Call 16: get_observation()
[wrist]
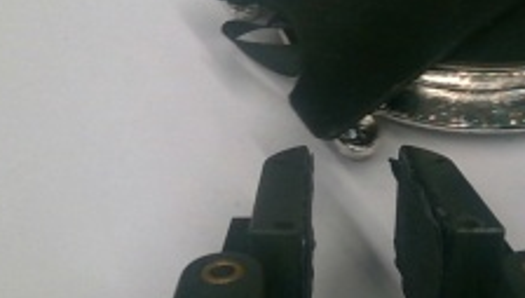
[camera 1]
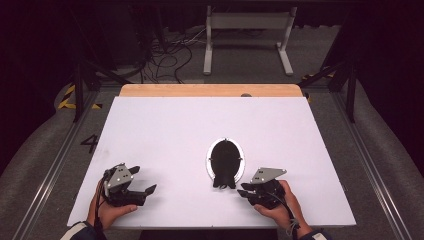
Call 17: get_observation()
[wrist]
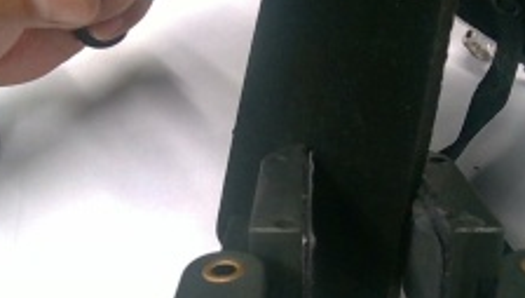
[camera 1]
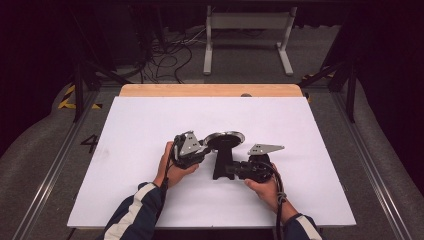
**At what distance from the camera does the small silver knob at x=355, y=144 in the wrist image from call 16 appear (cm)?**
12.8

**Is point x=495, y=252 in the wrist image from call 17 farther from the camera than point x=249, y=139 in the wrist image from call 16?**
no

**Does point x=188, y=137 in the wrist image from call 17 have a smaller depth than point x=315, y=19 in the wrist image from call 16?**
no

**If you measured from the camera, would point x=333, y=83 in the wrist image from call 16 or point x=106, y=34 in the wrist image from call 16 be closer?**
point x=333, y=83 in the wrist image from call 16

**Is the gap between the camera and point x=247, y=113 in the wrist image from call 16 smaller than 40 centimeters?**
yes

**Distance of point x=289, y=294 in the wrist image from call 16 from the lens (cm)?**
7.1

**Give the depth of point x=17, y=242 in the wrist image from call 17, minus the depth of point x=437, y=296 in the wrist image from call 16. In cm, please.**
14.7

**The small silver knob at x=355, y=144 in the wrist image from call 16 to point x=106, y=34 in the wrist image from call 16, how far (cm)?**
8.6

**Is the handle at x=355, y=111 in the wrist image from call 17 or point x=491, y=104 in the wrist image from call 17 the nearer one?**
handle at x=355, y=111 in the wrist image from call 17

